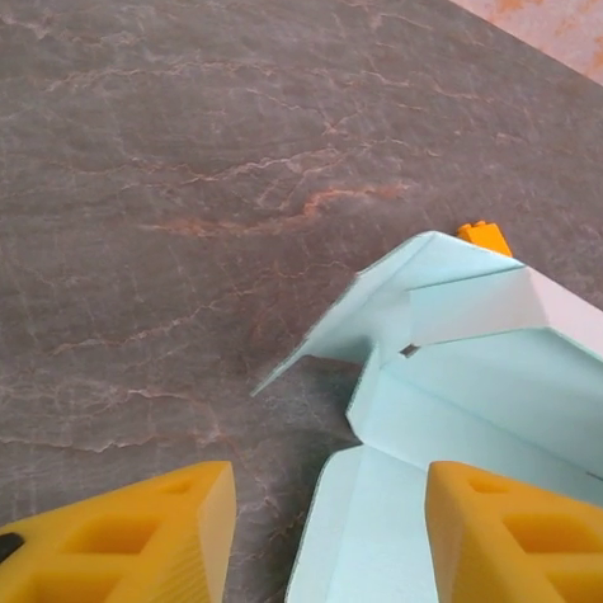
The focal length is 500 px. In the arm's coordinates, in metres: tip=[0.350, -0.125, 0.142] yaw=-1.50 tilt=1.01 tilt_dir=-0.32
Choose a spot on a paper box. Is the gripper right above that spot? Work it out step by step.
Paper box: pixel (521, 389)
Where the gripper would land: (165, 513)
Gap right in the image ≈ 0.152 m
Gap up in the image ≈ 0.056 m
Image right, in the arm's axes = (cos(yaw), sin(yaw)) = (cos(-1.50), sin(-1.50)) = (0.071, -0.997)
Image up, in the arm's axes = (-sin(yaw), cos(yaw)) = (0.997, 0.071)
Move = gap right · image right + gap up · image up = 0.152 · (0.071, -0.997) + 0.056 · (0.997, 0.071) = (0.067, -0.148) m
Target = tip + move = (0.350, -0.125) + (0.067, -0.148) = (0.417, -0.273) m
Length of the move = √(0.067² + (-0.148)²) = 0.162 m
Lined up (within 0.02 m)? 0.162 ≥ 0.02, so no
